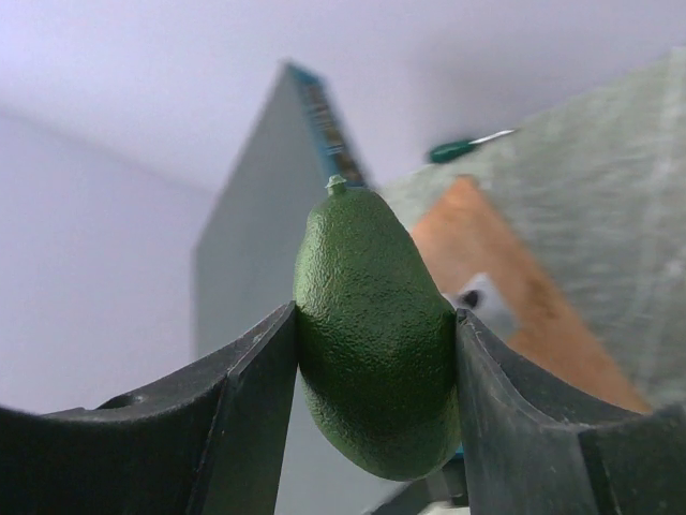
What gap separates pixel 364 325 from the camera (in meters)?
0.132

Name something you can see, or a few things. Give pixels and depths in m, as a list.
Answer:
- green lime-like fruit (372,280): 0.136 m

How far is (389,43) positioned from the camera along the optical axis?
1.923 ft

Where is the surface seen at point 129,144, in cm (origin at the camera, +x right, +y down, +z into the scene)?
(-39.3, -21.0, 90.5)

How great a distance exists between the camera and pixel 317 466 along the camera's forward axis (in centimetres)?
27.0

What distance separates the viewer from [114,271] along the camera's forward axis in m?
0.887

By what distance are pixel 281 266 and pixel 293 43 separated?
368mm

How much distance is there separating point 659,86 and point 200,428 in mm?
623

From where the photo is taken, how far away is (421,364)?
0.130m

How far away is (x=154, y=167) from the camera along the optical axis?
3.189ft

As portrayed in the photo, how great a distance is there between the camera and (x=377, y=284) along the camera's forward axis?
135mm

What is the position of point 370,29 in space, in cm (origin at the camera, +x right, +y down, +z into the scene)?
(3.5, -28.2, 57.3)

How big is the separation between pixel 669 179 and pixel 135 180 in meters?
0.896

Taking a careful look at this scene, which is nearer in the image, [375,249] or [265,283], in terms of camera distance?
[375,249]

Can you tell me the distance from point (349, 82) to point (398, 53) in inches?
3.56

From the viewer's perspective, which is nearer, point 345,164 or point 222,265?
point 345,164

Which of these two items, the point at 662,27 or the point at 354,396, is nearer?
the point at 354,396

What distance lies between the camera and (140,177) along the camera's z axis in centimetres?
95.5
